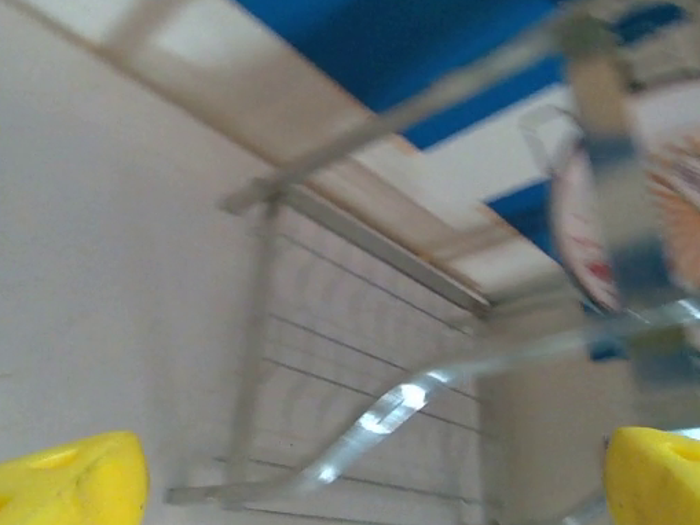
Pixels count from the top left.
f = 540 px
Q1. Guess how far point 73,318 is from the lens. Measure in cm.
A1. 39.5

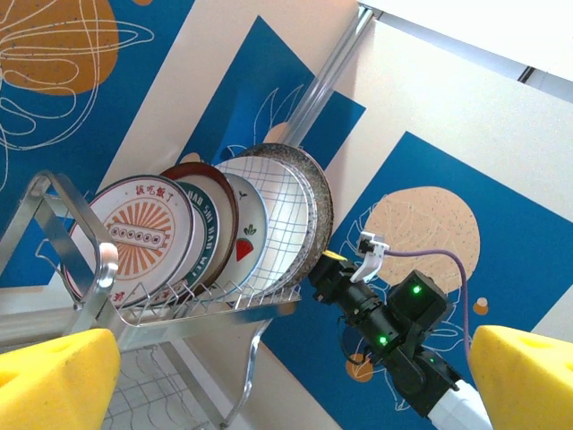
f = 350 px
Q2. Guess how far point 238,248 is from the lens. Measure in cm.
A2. 51.9

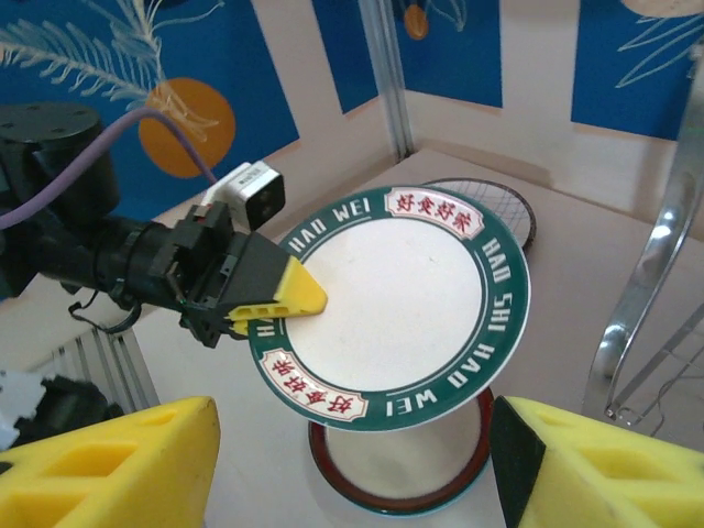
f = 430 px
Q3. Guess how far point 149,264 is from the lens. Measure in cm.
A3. 27.9

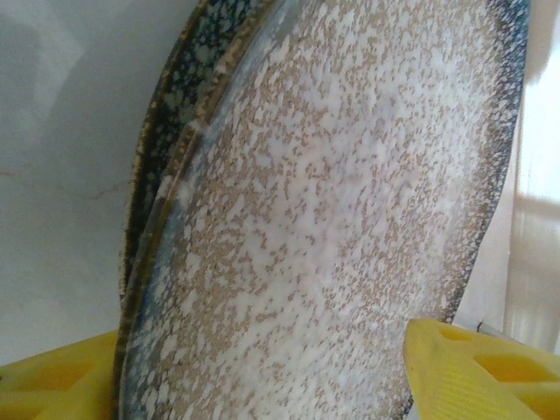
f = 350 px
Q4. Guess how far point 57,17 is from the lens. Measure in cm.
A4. 8.3

